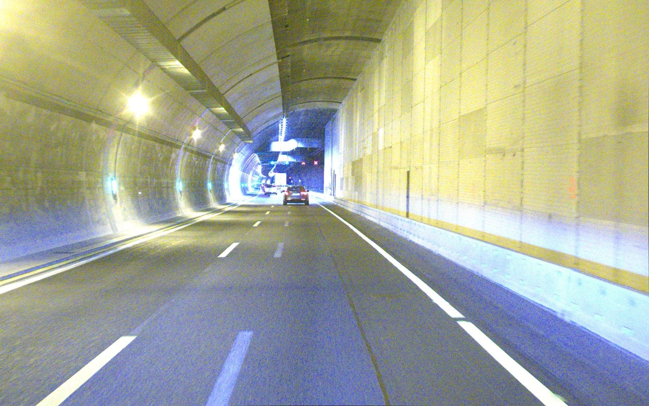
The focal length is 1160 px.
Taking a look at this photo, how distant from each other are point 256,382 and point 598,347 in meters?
3.59

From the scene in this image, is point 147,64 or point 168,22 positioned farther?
point 147,64

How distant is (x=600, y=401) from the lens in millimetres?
8060

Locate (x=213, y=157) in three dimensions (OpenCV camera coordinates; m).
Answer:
(-6.34, -2.41, 67.70)

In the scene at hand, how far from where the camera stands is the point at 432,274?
61.7ft

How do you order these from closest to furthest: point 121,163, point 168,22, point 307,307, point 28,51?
1. point 307,307
2. point 28,51
3. point 168,22
4. point 121,163

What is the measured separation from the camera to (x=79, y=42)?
23.8 metres

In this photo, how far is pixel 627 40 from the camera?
1365 centimetres

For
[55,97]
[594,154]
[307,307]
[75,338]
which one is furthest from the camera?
[55,97]

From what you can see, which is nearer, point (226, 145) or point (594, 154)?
point (594, 154)

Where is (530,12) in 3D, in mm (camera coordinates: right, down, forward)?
(3583, -3188, 19889)

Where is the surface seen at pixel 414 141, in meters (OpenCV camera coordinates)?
(3.33, -2.06, 41.65)

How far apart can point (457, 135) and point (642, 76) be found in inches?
663

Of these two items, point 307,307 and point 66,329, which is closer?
point 66,329

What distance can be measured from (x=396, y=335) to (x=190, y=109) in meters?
35.2

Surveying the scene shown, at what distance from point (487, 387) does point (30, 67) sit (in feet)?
49.3

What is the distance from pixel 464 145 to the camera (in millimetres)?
28391

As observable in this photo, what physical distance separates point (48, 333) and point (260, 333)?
6.92ft

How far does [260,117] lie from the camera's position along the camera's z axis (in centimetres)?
7991

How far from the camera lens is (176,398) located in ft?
26.4

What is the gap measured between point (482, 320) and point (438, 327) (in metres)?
0.81

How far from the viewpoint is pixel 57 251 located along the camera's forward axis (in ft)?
76.7

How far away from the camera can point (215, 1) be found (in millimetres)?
31120
